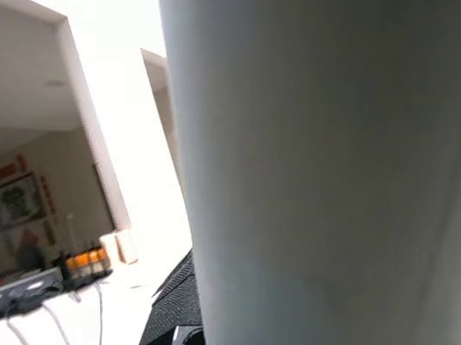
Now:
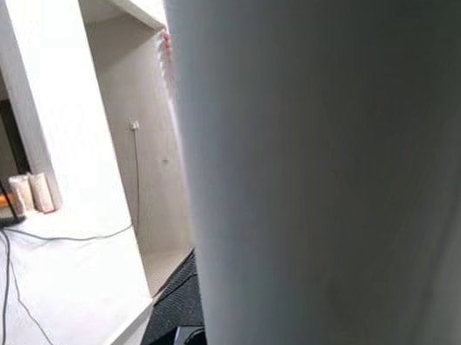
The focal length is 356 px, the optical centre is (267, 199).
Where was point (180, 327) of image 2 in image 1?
on the gripper
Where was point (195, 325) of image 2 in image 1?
on the gripper
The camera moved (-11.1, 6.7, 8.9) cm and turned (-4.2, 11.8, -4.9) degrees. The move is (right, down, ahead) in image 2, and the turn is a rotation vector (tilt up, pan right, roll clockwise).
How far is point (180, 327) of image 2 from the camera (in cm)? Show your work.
Same point in image 1: it moves with the camera, so can't triangulate
Depth by eye ≈ 6.8 cm
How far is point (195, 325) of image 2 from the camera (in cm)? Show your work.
Same point in image 1: it moves with the camera, so can't triangulate
Depth by eye ≈ 6.8 cm
